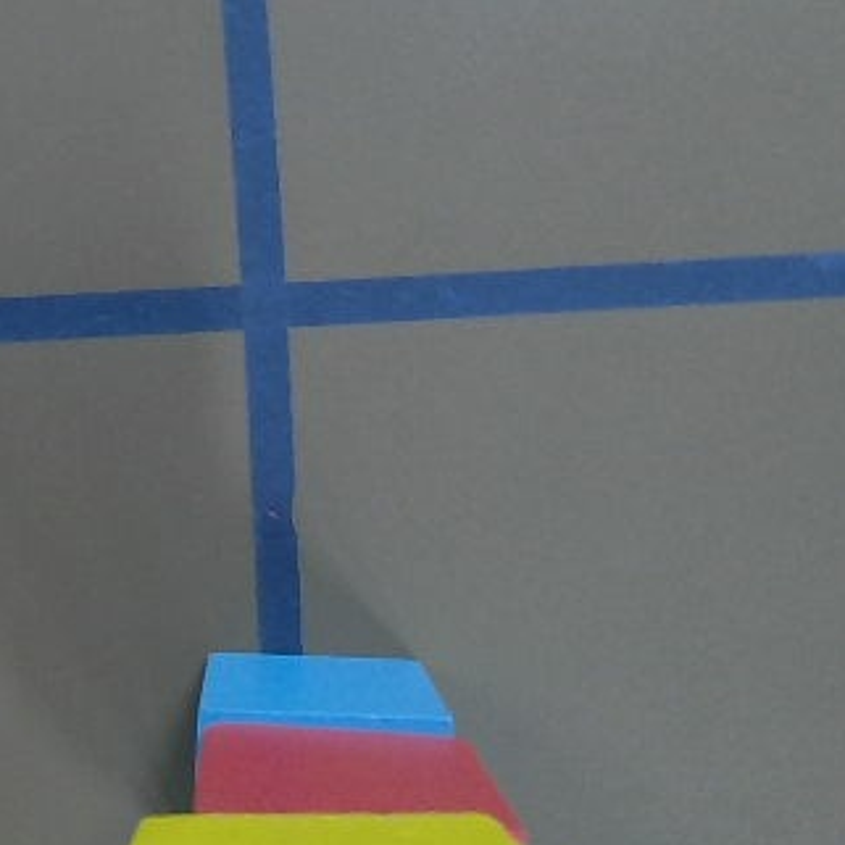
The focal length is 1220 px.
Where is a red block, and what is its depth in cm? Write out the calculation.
Location: (259, 769)
Endpoints: (197, 762), (498, 791)
Apparent size = sqrt((498 - 197)^2 + (791 - 762)^2) = 302 px
Real size: about 5.0 cm
Distance from the camera = focal length * real size / apparent size = 1220 * 5.0 / 302 = 20.2 cm
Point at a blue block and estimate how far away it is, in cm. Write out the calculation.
Location: (377, 693)
Endpoints: (200, 696), (434, 691)
Apparent size = sqrt((434 - 200)^2 + (696 - 691)^2) = 234 px
Real size: about 4.8 cm
Distance from the camera = focal length * real size / apparent size = 1220 * 4.8 / 234 = 25.0 cm
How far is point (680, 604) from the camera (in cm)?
27.6
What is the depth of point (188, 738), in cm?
28.1
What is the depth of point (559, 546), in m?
0.28
